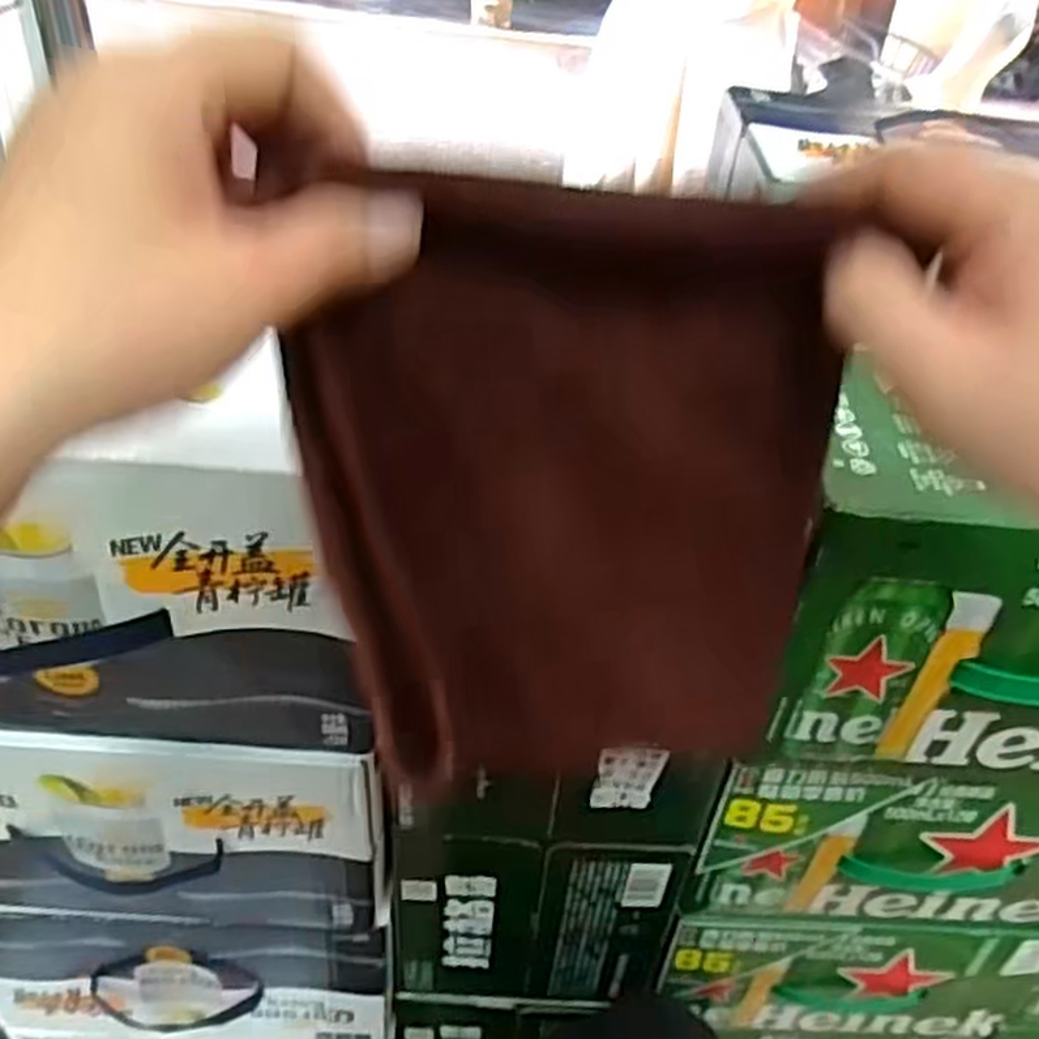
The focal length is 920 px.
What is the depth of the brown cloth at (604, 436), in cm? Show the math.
Edge pixels: (565, 186), (565, 772)
Physical size ≈ 16.8 cm
Size in the image = 772 - 186 = 586 px
Distance from the camera = focal length × physical size / size in the image = 920 × 16.8 / 586 = 26.4 cm
